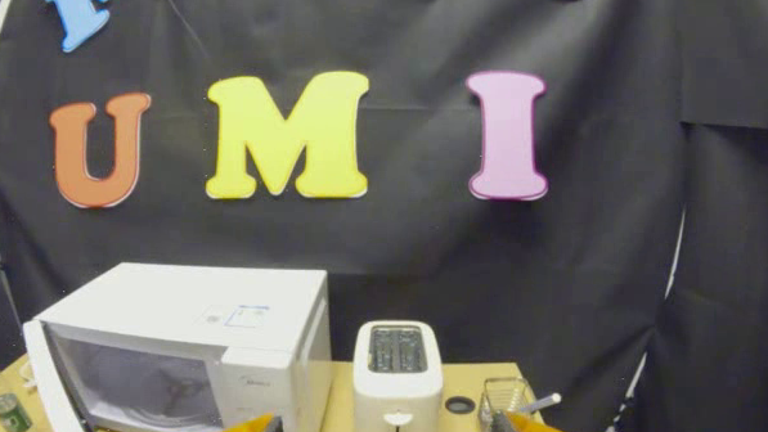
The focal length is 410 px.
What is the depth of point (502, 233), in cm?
86.0
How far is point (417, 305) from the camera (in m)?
0.916
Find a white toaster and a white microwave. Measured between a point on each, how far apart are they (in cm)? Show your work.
White toaster: pixel (398, 358), depth ≈ 59.2 cm
White microwave: pixel (180, 351), depth ≈ 45.6 cm
Offset in the image plane ≈ 27.6 cm
Depth offset = 59.2 - 45.6 = 13.6 cm
Distance = √(offset in the image plane² + depth offset²) = √(27.6² + 13.6²) = 30.8 cm
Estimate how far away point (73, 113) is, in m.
0.727
